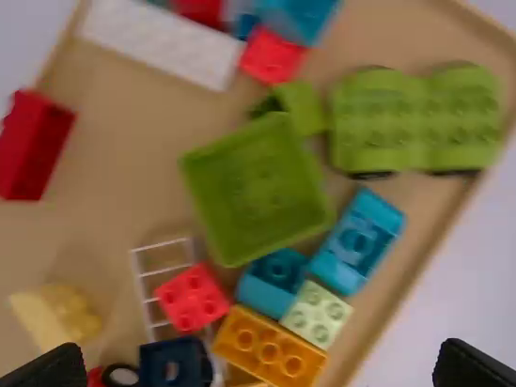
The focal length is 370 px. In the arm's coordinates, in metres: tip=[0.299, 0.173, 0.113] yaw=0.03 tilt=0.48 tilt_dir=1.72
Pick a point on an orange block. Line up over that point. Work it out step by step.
Orange block: at (270, 351)
Going straight down, the gripper lands at: (273, 292)
Error right in the picture ≈ -0.002 m
Error up in the picture ≈ -0.037 m
Picture right, in the arm's axes = (cos(yaw), sin(yaw)) = (cos(0.03), sin(0.03)) = (1.000, 0.030)
Picture up, in the arm's axes = (-sin(yaw), cos(yaw)) = (-0.030, 1.000)
Move = error right * picture right + error up * picture up = -0.002 * (1.000, 0.030) + (-0.037) * (-0.030, 1.000) = (-0.001, -0.037) m
Target = tip + move = (0.299, 0.173) + (-0.001, -0.037) = (0.298, 0.136) m
Length of the move = sqrt((-0.001)^2 + (-0.037)^2) = 0.037 m
Lined up to begin with (within 0.02 m)? 0.037 >= 0.02, so no
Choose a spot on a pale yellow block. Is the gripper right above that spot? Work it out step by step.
Pale yellow block: at (52, 317)
Going straight down, the gripper lands at: (273, 292)
Error right in the picture ≈ -0.131 m
Error up in the picture ≈ -0.016 m
Picture right, in the arm's axes = (cos(yaw), sin(yaw)) = (cos(0.03), sin(0.03)) = (1.000, 0.030)
Picture up, in the arm's axes = (-sin(yaw), cos(yaw)) = (-0.030, 1.000)
Move = error right * picture right + error up * picture up = -0.131 * (1.000, 0.030) + (-0.016) * (-0.030, 1.000) = (-0.131, -0.020) m
Target = tip + move = (0.299, 0.173) + (-0.131, -0.020) = (0.168, 0.153) m
Length of the move = sqrt((-0.131)^2 + (-0.020)^2) = 0.133 m
Lined up (within 0.02 m)? 0.133 >= 0.02, so no
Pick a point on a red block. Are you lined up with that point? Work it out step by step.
Red block: at (27, 145)
Going straight down, the gripper lands at: (273, 292)
Error right in the picture ≈ -0.142 m
Error up in the picture ≈ 0.085 m
Picture right, in the arm's axes = (cos(yaw), sin(yaw)) = (cos(0.03), sin(0.03)) = (1.000, 0.030)
Picture up, in the arm's axes = (-sin(yaw), cos(yaw)) = (-0.030, 1.000)
Move = error right * picture right + error up * picture up = -0.142 * (1.000, 0.030) + 0.085 * (-0.030, 1.000) = (-0.145, 0.081) m
Target = tip + move = (0.299, 0.173) + (-0.145, 0.081) = (0.154, 0.254) m
Length of the move = sqrt((-0.145)^2 + 0.081^2) = 0.166 m
Lined up (within 0.02 m)? 0.166 >= 0.02, so no
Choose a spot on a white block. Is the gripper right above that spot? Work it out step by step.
White block: at (162, 43)
Going straight down, the gripper lands at: (273, 292)
Error right in the picture ≈ -0.068 m
Error up in the picture ≈ 0.149 m
Picture right, in the arm's axes = (cos(yaw), sin(yaw)) = (cos(0.03), sin(0.03)) = (1.000, 0.030)
Picture up, in the arm's axes = (-sin(yaw), cos(yaw)) = (-0.030, 1.000)
Move = error right * picture right + error up * picture up = -0.068 * (1.000, 0.030) + 0.149 * (-0.030, 1.000) = (-0.072, 0.147) m
Target = tip + move = (0.299, 0.173) + (-0.072, 0.147) = (0.227, 0.320) m
Length of the move = sqrt((-0.072)^2 + 0.147^2) = 0.164 m
Lined up (within 0.02 m)? 0.164 >= 0.02, so no
